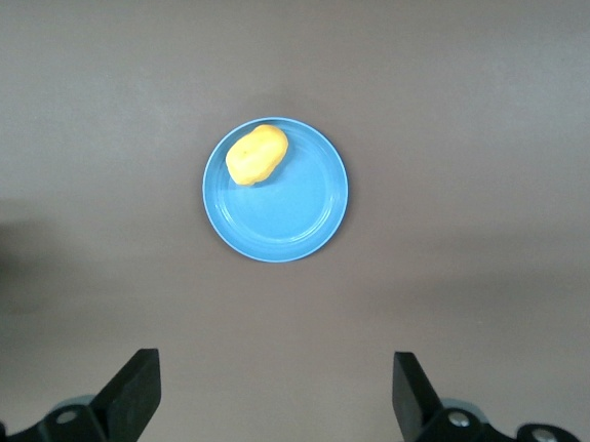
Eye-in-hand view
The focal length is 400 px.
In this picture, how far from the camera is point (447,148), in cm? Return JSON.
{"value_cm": 54.5}
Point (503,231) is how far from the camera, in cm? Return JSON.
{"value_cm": 55.6}
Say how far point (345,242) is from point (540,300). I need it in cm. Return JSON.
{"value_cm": 29.8}
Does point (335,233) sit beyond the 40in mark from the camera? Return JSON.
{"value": false}
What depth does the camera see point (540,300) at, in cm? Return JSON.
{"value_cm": 56.7}
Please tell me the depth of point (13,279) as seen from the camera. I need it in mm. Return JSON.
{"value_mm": 607}
